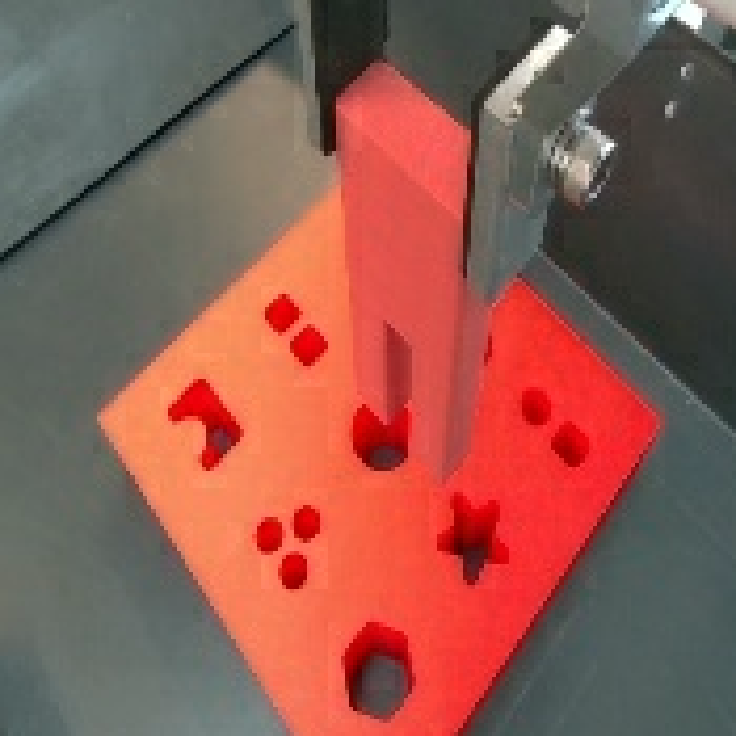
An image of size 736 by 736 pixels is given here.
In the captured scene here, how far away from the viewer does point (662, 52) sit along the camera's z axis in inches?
14.10

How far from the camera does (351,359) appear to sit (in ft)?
1.263

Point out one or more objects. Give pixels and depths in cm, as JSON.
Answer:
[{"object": "red board", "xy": [397, 717], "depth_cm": 31.1}]

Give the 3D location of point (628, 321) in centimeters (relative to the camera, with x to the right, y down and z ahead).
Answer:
(17.7, -2.4, 44.0)

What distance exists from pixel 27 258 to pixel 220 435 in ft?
0.632

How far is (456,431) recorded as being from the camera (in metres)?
0.189

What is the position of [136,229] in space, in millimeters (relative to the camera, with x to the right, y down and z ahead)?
(-173, -78, 491)

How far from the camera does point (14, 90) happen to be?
47.8 cm

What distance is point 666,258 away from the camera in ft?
1.323

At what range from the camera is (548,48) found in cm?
10.5

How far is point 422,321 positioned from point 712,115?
0.906 feet

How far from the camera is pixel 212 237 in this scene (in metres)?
0.487

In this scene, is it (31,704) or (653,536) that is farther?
(653,536)

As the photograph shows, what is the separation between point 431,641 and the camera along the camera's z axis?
1.060ft

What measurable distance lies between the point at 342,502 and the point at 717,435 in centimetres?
24.4

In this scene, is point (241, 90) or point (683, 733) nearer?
point (683, 733)

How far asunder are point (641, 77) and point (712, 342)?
131 millimetres

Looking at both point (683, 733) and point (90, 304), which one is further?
point (90, 304)
